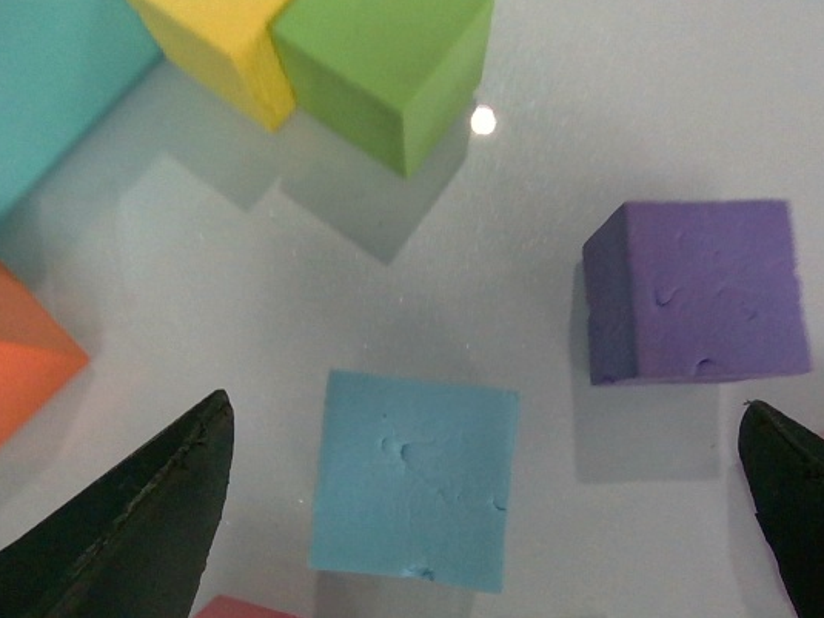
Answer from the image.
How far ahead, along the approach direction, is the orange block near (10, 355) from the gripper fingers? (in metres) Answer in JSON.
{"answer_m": 0.079}
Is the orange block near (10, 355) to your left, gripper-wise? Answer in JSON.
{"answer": true}
